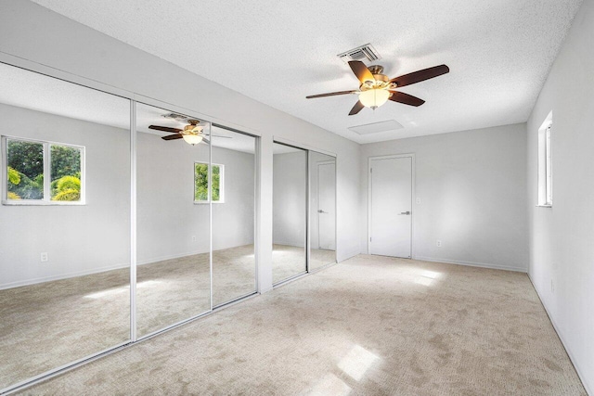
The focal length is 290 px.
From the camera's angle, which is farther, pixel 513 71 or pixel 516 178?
pixel 516 178

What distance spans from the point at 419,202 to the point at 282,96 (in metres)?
3.72

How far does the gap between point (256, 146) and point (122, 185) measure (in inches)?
69.2

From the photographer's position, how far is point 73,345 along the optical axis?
2.28 meters

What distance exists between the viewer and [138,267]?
102 inches

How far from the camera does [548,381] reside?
1967 millimetres

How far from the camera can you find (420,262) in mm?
5551

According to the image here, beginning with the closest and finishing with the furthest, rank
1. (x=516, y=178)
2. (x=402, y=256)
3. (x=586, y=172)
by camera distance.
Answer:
(x=586, y=172) → (x=516, y=178) → (x=402, y=256)

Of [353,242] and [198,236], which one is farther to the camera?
[353,242]

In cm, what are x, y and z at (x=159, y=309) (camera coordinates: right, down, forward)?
(-134, 109, 281)

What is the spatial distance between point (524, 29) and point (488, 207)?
12.1ft

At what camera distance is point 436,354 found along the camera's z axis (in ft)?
7.55

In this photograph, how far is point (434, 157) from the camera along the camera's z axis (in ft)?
18.6

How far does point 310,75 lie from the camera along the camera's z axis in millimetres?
3029

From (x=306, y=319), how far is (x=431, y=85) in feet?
9.59

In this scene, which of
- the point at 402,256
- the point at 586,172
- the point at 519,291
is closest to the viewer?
the point at 586,172

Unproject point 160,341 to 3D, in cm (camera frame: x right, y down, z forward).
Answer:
(-119, 125, 250)

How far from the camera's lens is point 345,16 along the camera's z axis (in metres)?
2.06

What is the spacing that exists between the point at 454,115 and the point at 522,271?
9.50 feet

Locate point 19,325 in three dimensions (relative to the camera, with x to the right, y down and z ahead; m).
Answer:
(-2.00, 0.93, 2.09)

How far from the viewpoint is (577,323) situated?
2070mm

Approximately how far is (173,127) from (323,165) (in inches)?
117

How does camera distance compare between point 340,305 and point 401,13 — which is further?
point 340,305
